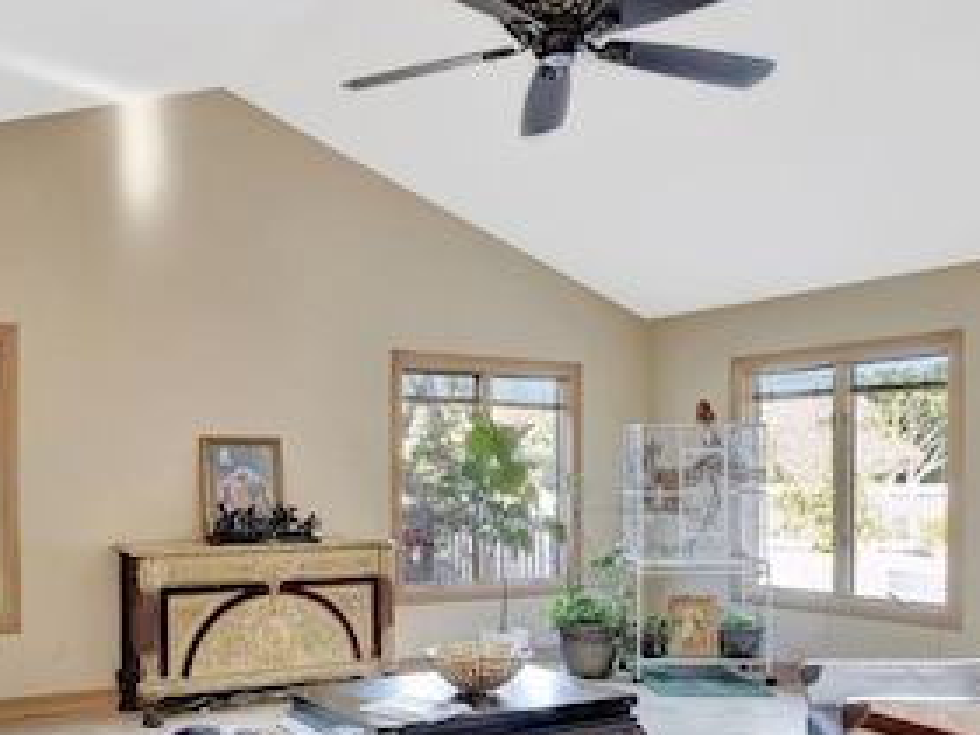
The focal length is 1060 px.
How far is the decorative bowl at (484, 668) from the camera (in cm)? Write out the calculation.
Opposite edges: (435, 670), (526, 655)
True span ≈ 32.3 cm
Apparent span = √((526 − 435)² + (670 − 655)²) = 92 px
Distance from the camera = focal length × true span / apparent span = 1060 × 32.3 / 92 = 372.2 cm
